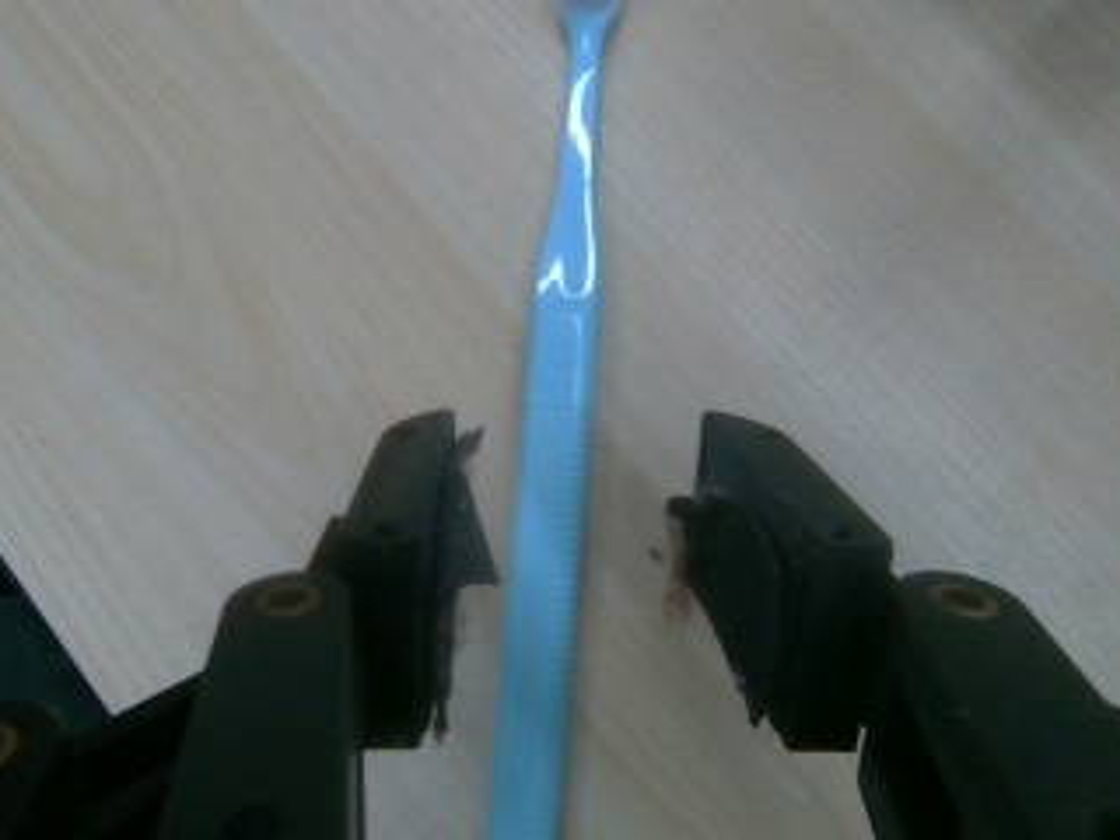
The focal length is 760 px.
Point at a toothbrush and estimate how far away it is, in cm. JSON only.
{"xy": [530, 733], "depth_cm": 13.5}
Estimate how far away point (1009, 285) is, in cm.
13.4
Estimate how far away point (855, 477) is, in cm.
13.5
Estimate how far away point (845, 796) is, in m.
0.132
